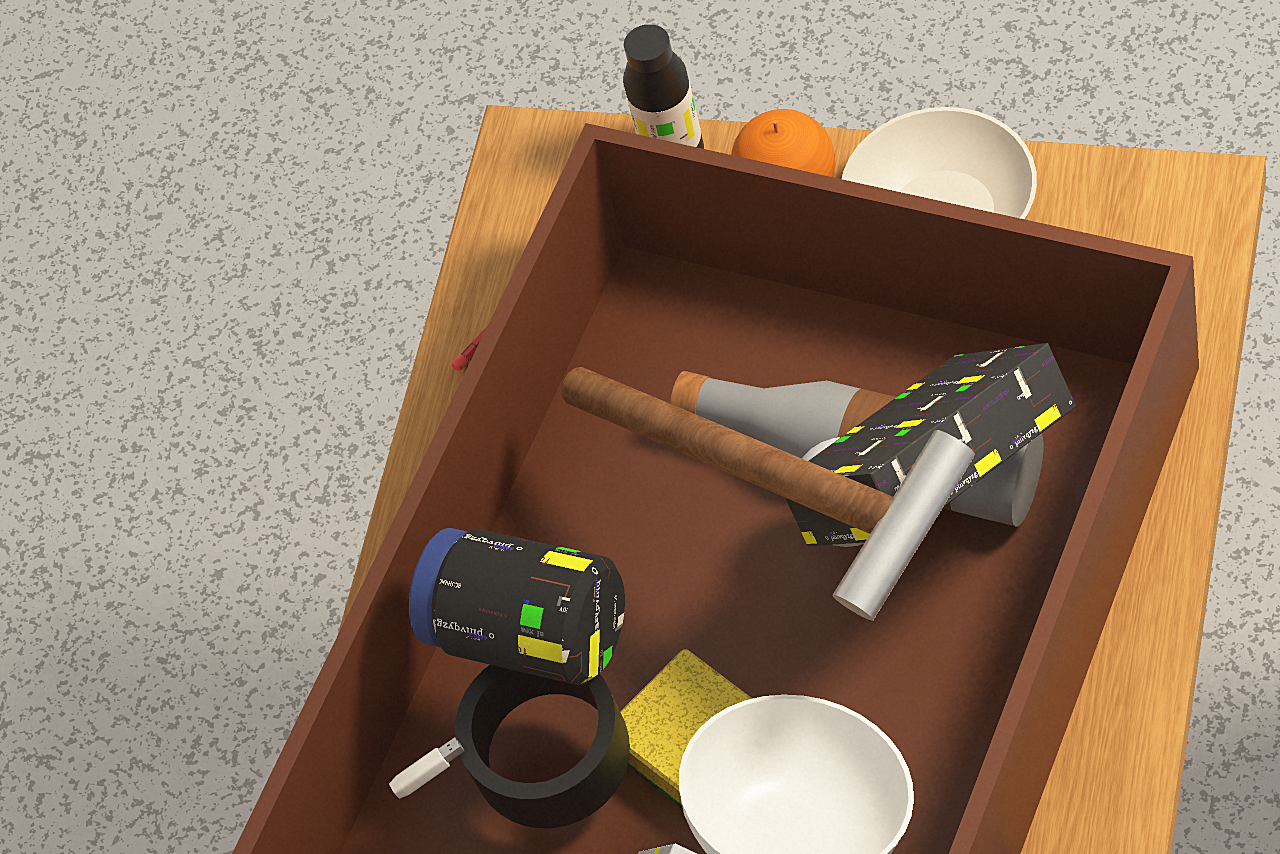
distance from camera to the point at column 855, row 843?
Answer: 2.07 m
Work out how far the jar located at column 517, row 604 is from the camera's viewpoint.
Answer: 2.10 m
Need depth of the plug located at column 425, row 768 from the camera.
Answer: 2.13 m
How far away from the viewer does the bottle located at column 659, row 88 sit?
Answer: 2.38 m
What is the depth value of the point at column 256, row 789?
Answer: 3.03 m
What distance separates the point at column 945, row 266 from the camera?
Answer: 2.29 m
I'm trying to figure out if the point at column 1086, row 174 or the point at column 908, row 106 is closer to the camera. Which?
Answer: the point at column 1086, row 174
Estimate the distance between the camera and the point at column 824, row 574.
Answer: 2.26 m
